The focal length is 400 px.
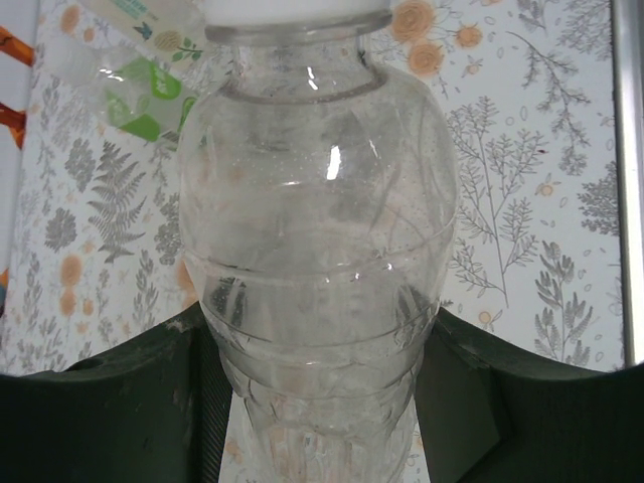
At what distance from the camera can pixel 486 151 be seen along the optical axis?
31.6 cm

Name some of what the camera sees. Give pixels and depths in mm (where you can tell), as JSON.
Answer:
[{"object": "clear bottle", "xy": [317, 221]}, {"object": "green-labelled bottle", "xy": [141, 101], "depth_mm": 339}]

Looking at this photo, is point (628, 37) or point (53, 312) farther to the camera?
point (53, 312)

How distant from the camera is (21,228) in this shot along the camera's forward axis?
1.798ft

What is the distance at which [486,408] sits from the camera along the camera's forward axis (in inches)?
2.70

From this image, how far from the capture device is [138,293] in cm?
44.8

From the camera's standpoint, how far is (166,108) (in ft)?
1.171

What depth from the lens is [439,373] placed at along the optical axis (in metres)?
0.096

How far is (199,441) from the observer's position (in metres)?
0.097

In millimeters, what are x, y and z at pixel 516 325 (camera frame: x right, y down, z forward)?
(150, 63, 295)

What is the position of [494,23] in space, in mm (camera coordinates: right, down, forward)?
(147, -182, 324)

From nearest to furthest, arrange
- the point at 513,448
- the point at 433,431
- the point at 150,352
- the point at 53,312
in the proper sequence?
the point at 513,448 → the point at 150,352 → the point at 433,431 → the point at 53,312

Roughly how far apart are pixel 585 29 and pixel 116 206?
0.498m

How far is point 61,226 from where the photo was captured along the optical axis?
51.4 cm

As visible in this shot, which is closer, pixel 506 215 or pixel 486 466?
pixel 486 466

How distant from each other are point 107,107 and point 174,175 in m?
0.117

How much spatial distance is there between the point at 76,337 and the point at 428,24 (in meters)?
0.520

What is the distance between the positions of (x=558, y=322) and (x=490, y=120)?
0.165 m
